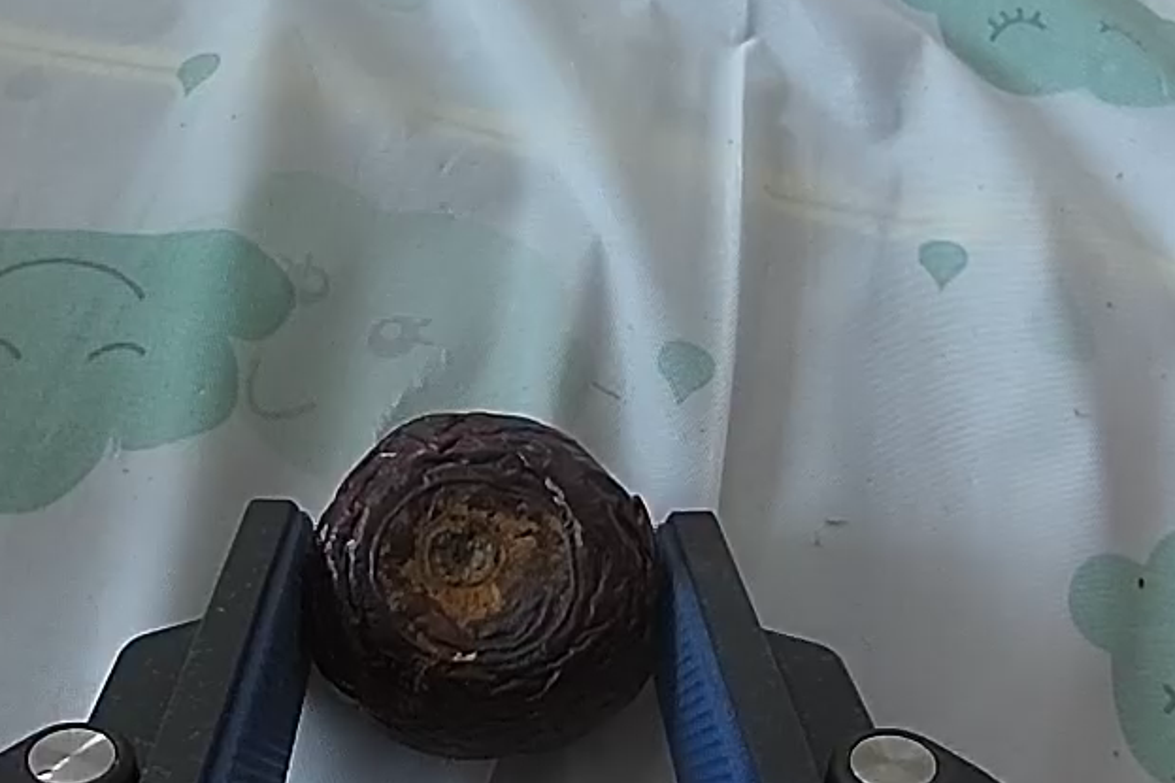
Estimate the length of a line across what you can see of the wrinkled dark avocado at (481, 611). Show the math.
Real span ~ 3.4 cm
Edges: (465, 757), (504, 418)
Apparent span = sqrt((504 - 465)**2 + (757 - 418)**2) = 341 px
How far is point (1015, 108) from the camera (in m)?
0.180
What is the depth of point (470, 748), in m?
0.106
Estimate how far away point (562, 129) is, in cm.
17.3
